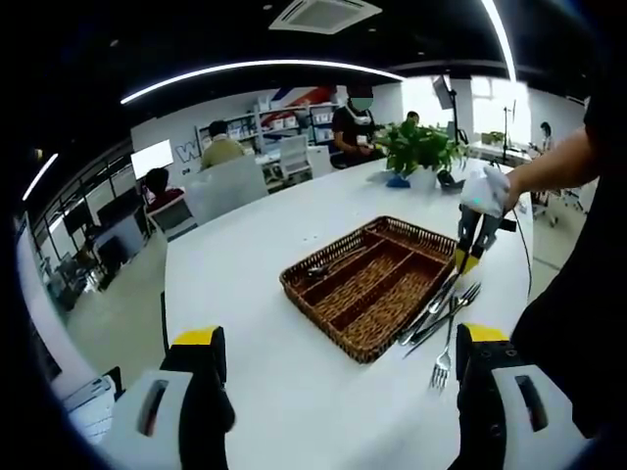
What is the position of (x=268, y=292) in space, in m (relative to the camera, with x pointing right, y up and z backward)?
(-0.144, -0.114, -0.444)

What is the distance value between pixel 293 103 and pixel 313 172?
10.622ft

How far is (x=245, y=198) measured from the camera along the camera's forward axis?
106.8cm

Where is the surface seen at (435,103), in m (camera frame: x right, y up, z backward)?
(2.625, 3.537, -3.941)

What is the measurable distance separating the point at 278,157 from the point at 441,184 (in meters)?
2.43

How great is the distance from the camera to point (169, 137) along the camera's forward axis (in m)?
3.33

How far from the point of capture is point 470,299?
0.34m

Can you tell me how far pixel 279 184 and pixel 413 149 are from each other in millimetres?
2449

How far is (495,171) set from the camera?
0.21 meters

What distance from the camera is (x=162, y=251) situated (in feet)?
8.38

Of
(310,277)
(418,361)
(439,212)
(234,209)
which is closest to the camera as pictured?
(418,361)

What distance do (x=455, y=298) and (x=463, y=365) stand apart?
0.34m

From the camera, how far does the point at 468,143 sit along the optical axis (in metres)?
2.72

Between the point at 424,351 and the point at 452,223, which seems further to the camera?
the point at 452,223

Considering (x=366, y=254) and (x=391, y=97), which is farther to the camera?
(x=391, y=97)

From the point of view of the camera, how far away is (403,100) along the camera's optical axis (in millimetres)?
4601

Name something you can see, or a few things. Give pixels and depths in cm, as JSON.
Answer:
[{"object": "brown wicker tray", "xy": [345, 312], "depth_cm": 33.4}, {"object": "white table", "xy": [244, 295], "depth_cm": 44.1}, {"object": "potted plant", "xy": [420, 148], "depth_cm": 69.9}, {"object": "fork", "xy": [444, 364], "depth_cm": 24.5}]

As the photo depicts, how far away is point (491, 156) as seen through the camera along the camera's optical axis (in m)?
2.26
